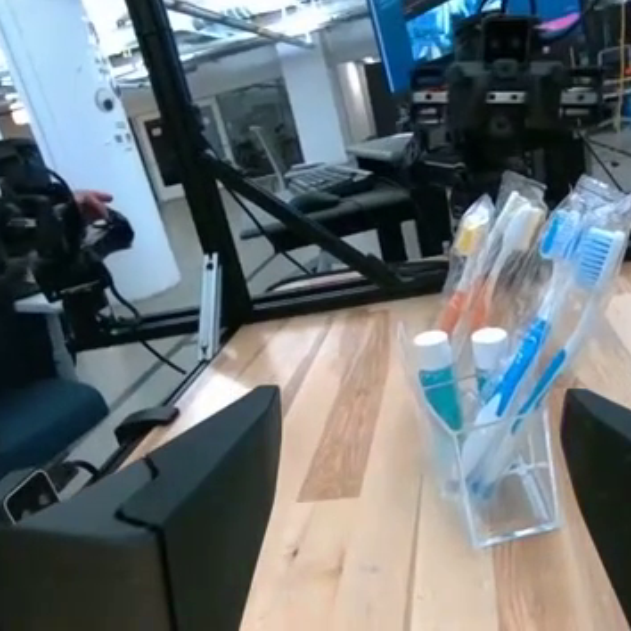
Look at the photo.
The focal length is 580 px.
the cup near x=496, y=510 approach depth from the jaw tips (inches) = 7.7
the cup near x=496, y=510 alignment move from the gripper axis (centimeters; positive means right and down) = (+6.8, +18.5)
